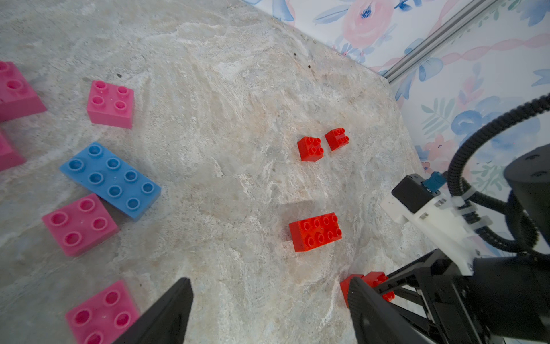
If the gripper slid straight sideways into the longer blue brick located at 110,180, which side of the longer blue brick located at 110,180, as the camera sees it, would not take the hit, left or right?
left

Going to the longer red brick located at 316,232 and then back again, does the gripper move rightward first, in the camera's view?
yes

If a cloth were dragged sideways across the view toward the left, which would be the final one it met, the longer blue brick located at 110,180 or the longer red brick located at 316,232?
the longer blue brick

If the items were listed from top to bottom as they appear in the image, would the longer red brick located at 316,232 come before the longer blue brick located at 110,180?
no

